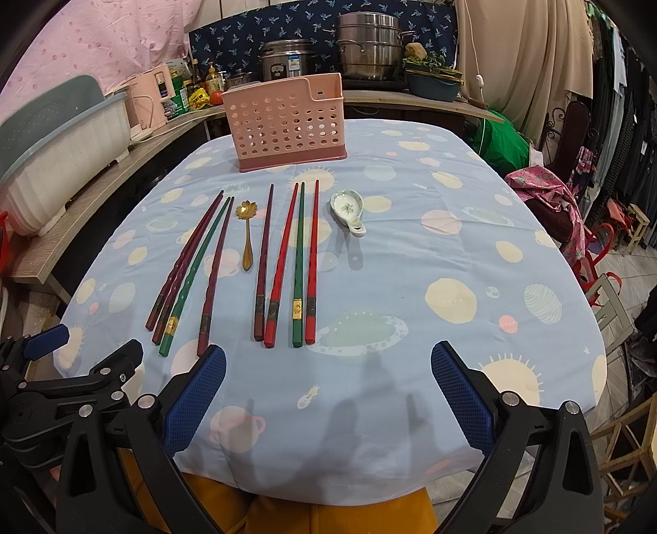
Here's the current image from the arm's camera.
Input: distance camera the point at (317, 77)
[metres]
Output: 0.324 metres
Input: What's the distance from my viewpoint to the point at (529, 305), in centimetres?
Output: 18.3 centimetres
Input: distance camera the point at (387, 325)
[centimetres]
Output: 18.8 centimetres
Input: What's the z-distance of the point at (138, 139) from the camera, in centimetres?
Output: 51.1 centimetres
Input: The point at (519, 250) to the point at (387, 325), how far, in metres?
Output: 0.187 metres
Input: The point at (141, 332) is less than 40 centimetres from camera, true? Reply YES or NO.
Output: YES
